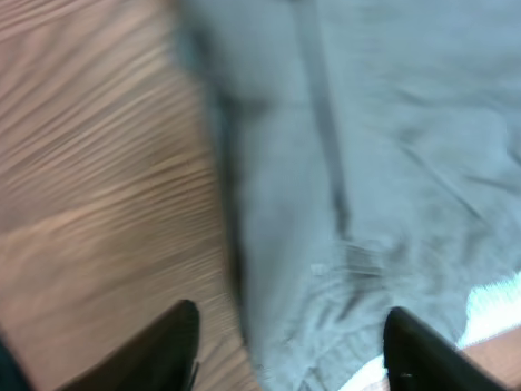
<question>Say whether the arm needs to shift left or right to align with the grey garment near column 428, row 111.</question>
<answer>right</answer>
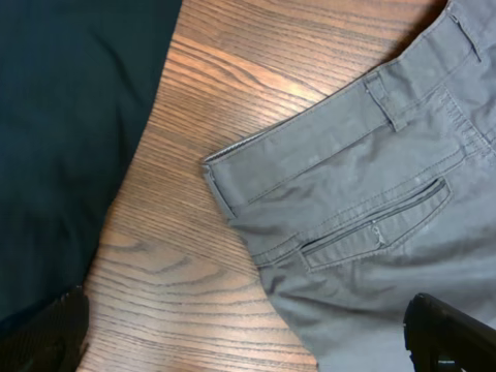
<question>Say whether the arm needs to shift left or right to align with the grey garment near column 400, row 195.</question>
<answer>right</answer>
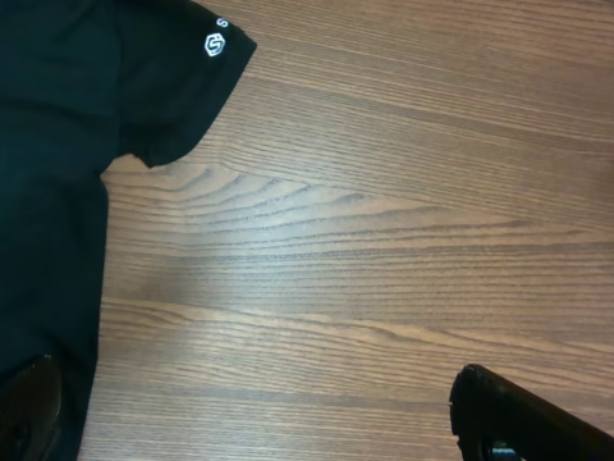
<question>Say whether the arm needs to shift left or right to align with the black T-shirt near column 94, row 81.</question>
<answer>left</answer>
